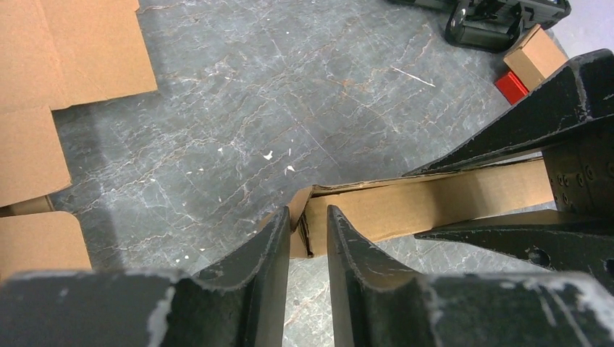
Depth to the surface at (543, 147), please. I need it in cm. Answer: ~15 cm.
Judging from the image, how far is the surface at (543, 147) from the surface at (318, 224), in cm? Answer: ~12 cm.
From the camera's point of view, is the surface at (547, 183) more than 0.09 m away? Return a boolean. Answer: True
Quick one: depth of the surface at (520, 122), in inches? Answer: ~5 in.
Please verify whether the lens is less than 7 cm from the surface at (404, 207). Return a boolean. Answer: False
